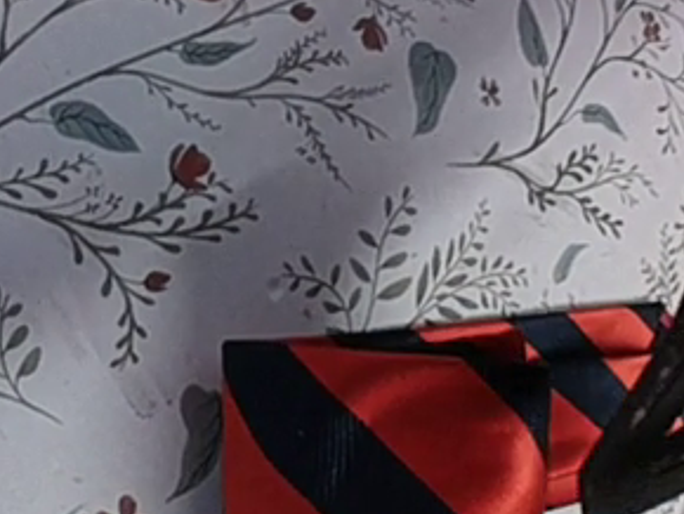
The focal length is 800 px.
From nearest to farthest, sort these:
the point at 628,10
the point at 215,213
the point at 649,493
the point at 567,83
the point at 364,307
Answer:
the point at 649,493 < the point at 215,213 < the point at 364,307 < the point at 567,83 < the point at 628,10

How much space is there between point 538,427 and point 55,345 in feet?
0.35

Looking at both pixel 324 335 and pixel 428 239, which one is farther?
pixel 428 239

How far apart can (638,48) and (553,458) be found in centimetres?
18.7

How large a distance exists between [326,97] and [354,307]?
6.0 centimetres

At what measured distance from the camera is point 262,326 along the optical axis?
0.661 ft

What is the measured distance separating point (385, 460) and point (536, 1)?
20.2cm

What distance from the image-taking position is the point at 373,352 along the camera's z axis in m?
0.16

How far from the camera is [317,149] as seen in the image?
22.0cm

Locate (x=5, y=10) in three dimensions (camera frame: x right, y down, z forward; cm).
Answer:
(-8.0, -5.9, 17.6)

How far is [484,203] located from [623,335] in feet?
0.24

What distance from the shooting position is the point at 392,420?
15.6 cm

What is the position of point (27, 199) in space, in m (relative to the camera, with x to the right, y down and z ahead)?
(-0.071, -0.013, 0.173)

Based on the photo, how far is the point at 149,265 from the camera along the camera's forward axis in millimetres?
187

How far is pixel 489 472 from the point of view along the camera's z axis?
0.15 m

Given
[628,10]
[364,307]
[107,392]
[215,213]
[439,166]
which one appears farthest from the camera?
[628,10]

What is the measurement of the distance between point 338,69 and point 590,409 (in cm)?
13.0

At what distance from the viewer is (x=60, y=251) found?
6.90 inches

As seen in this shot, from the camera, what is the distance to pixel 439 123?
248 mm

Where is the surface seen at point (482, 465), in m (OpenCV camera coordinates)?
(0.028, 0.041, 0.155)

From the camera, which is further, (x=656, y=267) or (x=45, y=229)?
(x=656, y=267)

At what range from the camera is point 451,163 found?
0.813ft
